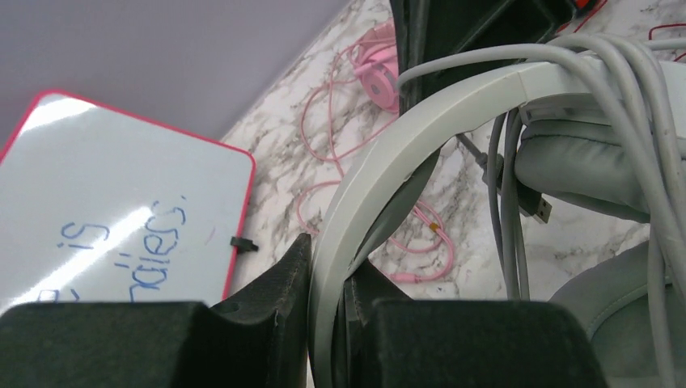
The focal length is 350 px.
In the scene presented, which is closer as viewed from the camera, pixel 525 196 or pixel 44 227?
pixel 525 196

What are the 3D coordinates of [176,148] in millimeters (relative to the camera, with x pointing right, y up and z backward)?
(-256, 75, -526)

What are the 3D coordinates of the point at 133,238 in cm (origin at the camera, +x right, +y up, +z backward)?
(-28.0, -5.4, -45.6)

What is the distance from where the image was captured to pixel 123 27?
50.3 cm

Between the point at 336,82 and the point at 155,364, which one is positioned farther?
the point at 336,82

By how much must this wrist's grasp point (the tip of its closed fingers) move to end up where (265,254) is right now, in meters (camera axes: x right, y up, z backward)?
(-0.114, -0.065, -0.376)

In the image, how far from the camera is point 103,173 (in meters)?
0.467

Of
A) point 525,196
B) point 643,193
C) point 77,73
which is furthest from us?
point 77,73

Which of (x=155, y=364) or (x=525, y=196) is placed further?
(x=525, y=196)

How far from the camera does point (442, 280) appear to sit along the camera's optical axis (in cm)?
41.9

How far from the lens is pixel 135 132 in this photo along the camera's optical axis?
1.655ft

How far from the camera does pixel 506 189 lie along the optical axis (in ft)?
0.515

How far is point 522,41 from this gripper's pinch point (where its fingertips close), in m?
0.126

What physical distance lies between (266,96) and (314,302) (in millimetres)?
672

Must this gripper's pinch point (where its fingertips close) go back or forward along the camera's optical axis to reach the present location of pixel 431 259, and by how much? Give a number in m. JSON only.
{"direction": "forward", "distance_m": 0.286}

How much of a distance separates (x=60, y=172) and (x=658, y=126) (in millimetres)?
571

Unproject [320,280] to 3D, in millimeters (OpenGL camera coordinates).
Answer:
(-7, -23, -96)

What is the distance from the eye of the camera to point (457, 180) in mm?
474

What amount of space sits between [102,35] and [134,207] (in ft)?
0.820

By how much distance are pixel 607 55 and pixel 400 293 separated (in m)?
0.088

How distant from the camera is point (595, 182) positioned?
0.111 m

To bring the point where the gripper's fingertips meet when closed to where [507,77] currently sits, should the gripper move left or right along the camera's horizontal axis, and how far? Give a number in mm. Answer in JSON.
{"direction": "right", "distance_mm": 50}

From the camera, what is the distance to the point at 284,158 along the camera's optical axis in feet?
1.989

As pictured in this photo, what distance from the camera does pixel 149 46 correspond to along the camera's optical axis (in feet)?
1.762

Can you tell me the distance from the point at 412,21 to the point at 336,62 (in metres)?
0.562

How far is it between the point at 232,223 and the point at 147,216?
0.113 metres

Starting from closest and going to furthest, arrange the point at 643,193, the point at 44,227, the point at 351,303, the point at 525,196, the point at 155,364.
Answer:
the point at 155,364, the point at 351,303, the point at 643,193, the point at 525,196, the point at 44,227
